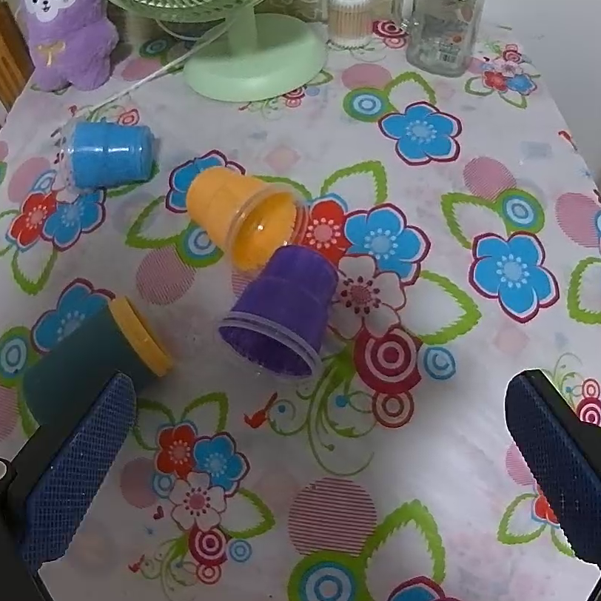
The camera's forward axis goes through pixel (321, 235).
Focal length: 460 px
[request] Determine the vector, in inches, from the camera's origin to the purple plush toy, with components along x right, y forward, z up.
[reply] [-12.1, 18.1, 10.3]
